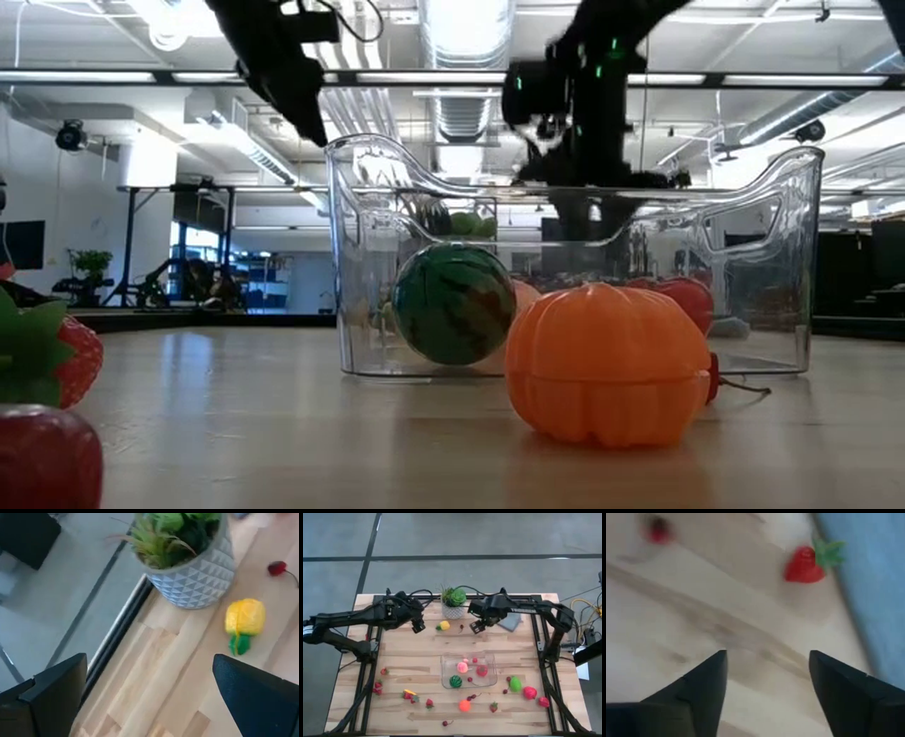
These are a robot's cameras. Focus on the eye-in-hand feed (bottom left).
The off-center distance of the yellow fruit near (245, 620) from the gripper centerline is 0.140 m right.
Moving straight along its axis, the tool tip reaches the level of the yellow fruit near (245, 620) after 0.159 m.
